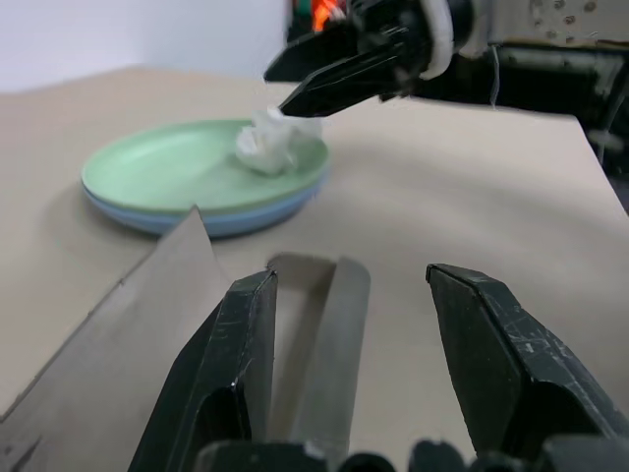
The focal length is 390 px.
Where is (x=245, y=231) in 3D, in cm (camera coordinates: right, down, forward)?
(-4.7, -0.4, 26.3)

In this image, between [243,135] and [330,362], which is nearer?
[330,362]

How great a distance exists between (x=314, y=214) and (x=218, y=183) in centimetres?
9.2

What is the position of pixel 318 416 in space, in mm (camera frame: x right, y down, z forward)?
(1, 62, 134)

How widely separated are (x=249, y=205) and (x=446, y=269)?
17.7 cm

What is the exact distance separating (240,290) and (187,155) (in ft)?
1.03

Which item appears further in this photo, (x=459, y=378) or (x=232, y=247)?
(x=232, y=247)

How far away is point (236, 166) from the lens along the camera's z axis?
349 mm

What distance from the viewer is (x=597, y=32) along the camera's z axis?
0.758ft

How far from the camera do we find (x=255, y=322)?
73mm

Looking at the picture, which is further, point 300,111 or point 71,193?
point 71,193

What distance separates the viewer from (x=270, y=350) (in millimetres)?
86

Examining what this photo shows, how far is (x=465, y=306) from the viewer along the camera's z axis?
3.19 inches

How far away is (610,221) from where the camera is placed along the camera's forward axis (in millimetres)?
298

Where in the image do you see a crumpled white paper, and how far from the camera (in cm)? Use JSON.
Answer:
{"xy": [270, 139], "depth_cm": 31.5}

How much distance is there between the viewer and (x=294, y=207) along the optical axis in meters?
0.28

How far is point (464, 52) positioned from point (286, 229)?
0.17 m

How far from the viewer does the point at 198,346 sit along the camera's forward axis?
6.8cm
